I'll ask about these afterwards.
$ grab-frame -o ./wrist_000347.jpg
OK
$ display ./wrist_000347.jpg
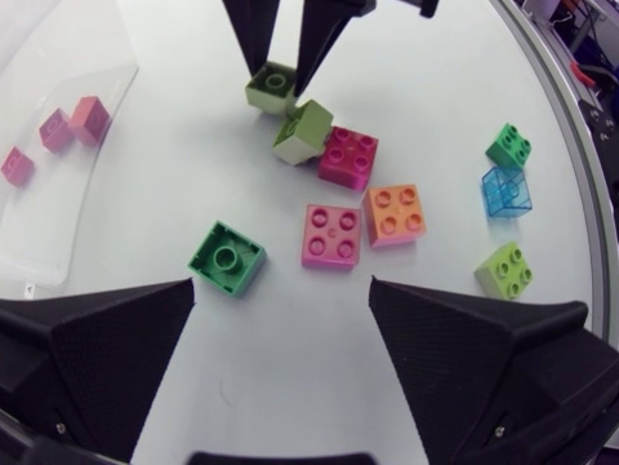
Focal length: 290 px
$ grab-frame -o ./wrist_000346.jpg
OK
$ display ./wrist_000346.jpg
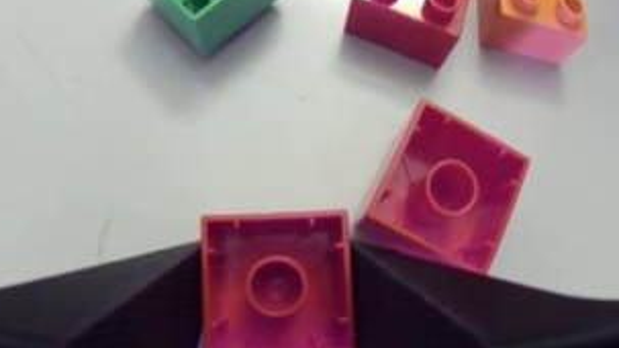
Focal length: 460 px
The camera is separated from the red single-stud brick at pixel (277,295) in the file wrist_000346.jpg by 100 millimetres.
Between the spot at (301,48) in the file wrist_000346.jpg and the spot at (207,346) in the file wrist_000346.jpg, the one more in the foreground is the spot at (207,346) in the file wrist_000346.jpg.
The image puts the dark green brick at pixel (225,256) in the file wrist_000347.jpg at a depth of 161 millimetres.
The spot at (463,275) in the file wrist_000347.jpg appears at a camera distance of 177 millimetres.
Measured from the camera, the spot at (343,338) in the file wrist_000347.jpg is 165 millimetres away.
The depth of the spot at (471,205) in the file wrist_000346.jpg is 103 millimetres.
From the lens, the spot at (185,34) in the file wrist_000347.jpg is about 238 millimetres away.
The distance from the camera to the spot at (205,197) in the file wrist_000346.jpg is 121 millimetres.
